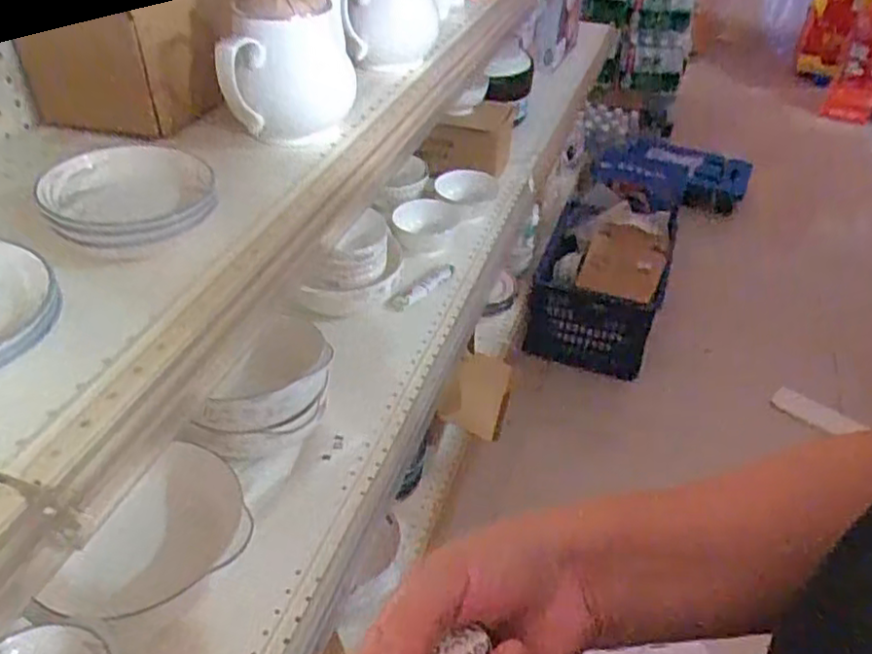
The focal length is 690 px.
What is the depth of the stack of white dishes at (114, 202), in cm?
56.2
